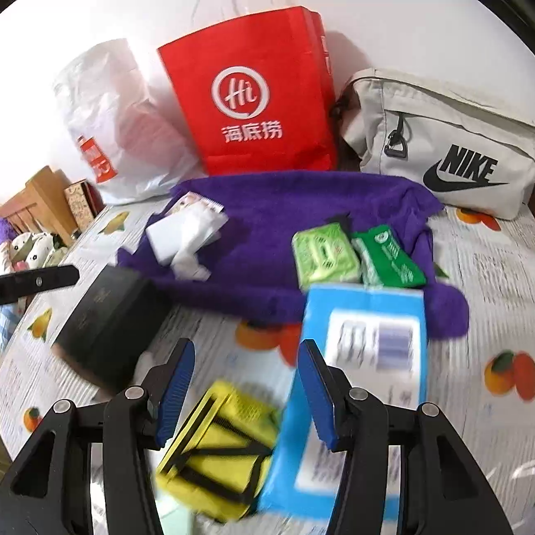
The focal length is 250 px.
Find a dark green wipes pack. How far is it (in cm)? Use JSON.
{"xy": [388, 266], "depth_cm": 21.0}
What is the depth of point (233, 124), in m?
0.334
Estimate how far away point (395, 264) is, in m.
0.207
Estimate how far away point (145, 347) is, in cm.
24.4
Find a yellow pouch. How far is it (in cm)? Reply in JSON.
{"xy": [215, 467], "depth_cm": 14.9}
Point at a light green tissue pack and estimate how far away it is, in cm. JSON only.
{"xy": [324, 255], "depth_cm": 23.4}
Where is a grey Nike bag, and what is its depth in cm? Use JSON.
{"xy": [436, 134], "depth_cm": 21.3}
